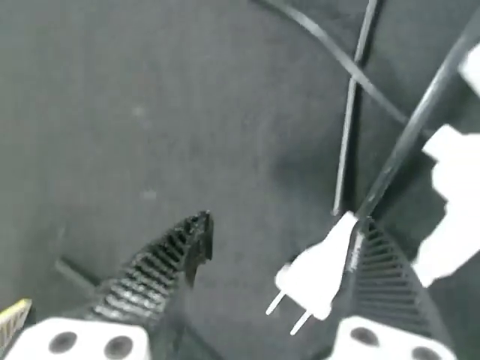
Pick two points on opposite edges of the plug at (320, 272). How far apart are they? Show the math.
True size: about 2.0 cm
Endpoints: (292, 262), (340, 280)
Apparent size = sqrt((340 - 292)^2 + (280 - 262)^2) = 51 px
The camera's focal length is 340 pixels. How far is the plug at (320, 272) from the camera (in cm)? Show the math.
Distance = focal length * true size / apparent size = 340 * 2.0 / 51 = 13.3 cm
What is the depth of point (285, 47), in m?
0.139
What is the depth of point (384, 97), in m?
0.127
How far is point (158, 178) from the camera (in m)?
0.169
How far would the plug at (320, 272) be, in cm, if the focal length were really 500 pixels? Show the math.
Distance = focal length * true size / apparent size = 500 * 2.0 / 51 = 19.6 cm
